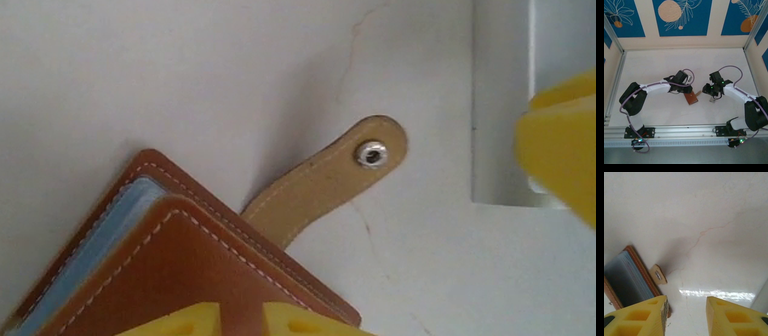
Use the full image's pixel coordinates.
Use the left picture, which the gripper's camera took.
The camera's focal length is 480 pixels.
After going 0.96 in forward, am I still short of the wallet at (210, 260)?
no
Is the pointing axis of your fingers within 0.8 in of the wallet at (210, 260)?
yes
